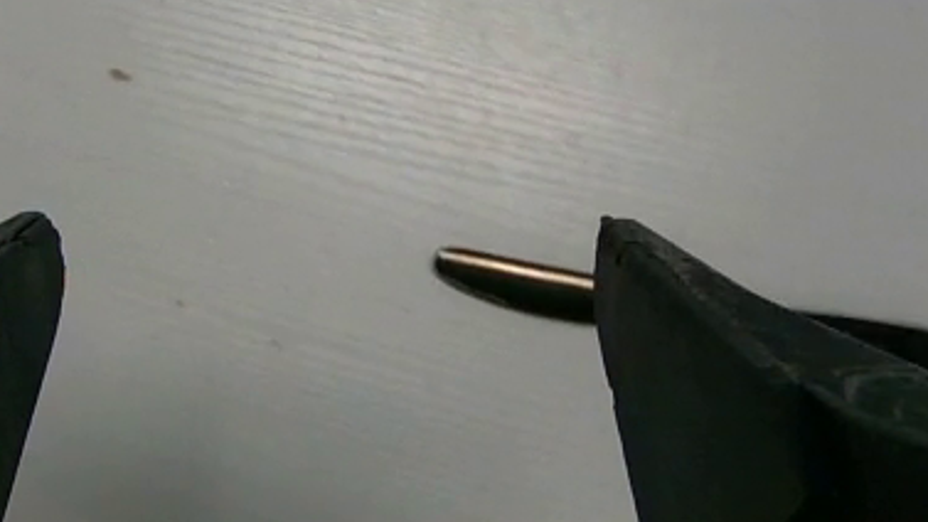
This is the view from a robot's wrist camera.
The distance separating the dark knife at (x=542, y=291) from the fingertips is 19 centimeters.
